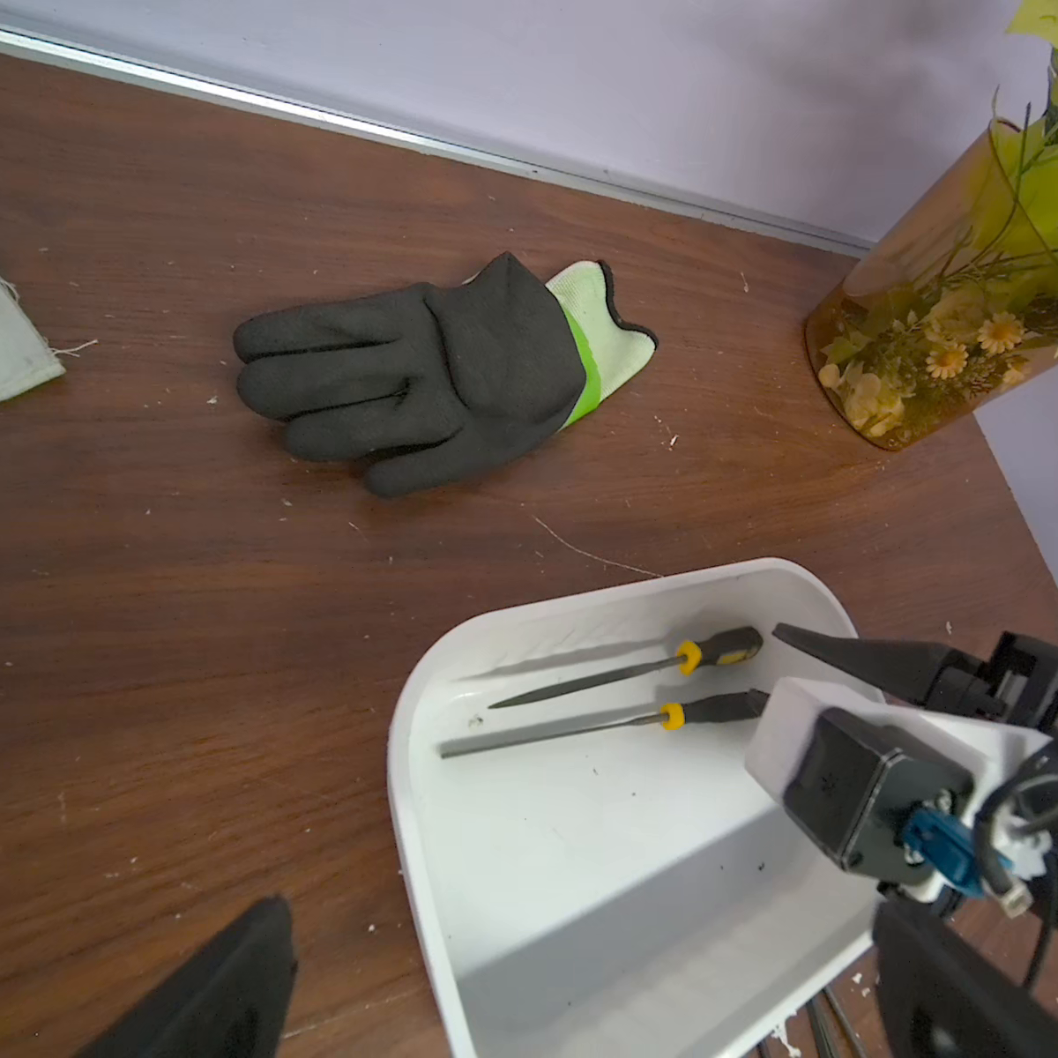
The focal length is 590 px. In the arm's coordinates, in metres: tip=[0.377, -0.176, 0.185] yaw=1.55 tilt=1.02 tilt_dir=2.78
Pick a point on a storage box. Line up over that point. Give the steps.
Storage box: pixel (406, 806)
Going straight down, the gripper lands at: (416, 902)
Gap right in the picture ≈ -0.006 m
Gap up in the picture ≈ 0.024 m
Picture right, in the arm's axes = (cos(yaw), sin(yaw)) = (cos(1.55), sin(1.55)) = (0.021, 1.000)
Picture up, in the arm's axes = (-sin(yaw), cos(yaw)) = (-1.000, 0.021)
Move = gap right × picture right + gap up × picture up = -0.006 × (0.021, 1.000) + 0.024 × (-1.000, 0.021) = (-0.024, -0.005) m
New position = tip + move = (0.377, -0.176) + (-0.024, -0.005) = (0.353, -0.181) m
Length of the move = √((-0.024)² + (-0.005)²) = 0.025 m
Lined up to begin with (within 0.02 m)? 0.025 ≥ 0.02, so no
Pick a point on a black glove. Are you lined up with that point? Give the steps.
Black glove: pixel (424, 376)
Going straight down, the gripper lands at: (416, 902)
Gap right in the picture ≈ -0.012 m
Gap up in the picture ≈ 0.215 m
Picture right, in the arm's axes = (cos(yaw), sin(yaw)) = (cos(1.55), sin(1.55)) = (0.021, 1.000)
Picture up, in the arm's axes = (-sin(yaw), cos(yaw)) = (-1.000, 0.021)
Move = gap right × picture right + gap up × picture up = -0.012 × (0.021, 1.000) + 0.215 × (-1.000, 0.021) = (-0.215, -0.007) m
New position = tip + move = (0.377, -0.176) + (-0.215, -0.007) = (0.162, -0.183) m
Length of the move = √((-0.215)² + (-0.007)²) = 0.215 m
Lined up (within 0.02 m)? 0.215 ≥ 0.02, so no
